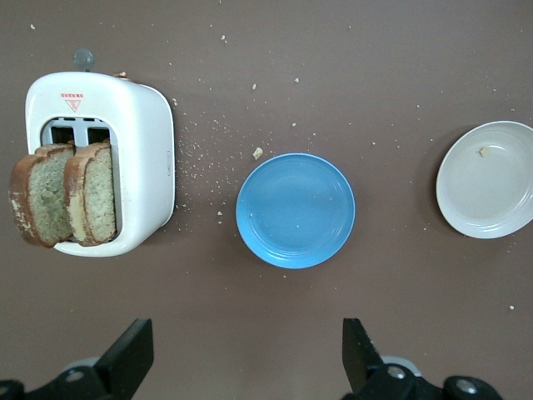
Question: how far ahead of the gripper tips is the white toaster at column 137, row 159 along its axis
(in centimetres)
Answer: 22.9 centimetres.

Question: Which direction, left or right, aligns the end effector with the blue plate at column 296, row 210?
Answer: Right.

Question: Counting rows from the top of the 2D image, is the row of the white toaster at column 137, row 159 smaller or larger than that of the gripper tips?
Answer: Smaller.

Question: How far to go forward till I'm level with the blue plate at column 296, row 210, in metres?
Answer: 0.395 metres.

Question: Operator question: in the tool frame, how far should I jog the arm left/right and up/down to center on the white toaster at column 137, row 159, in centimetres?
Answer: 14.7 centimetres left, then 9.5 centimetres up.

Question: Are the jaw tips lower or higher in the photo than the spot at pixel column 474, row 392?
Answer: Higher.

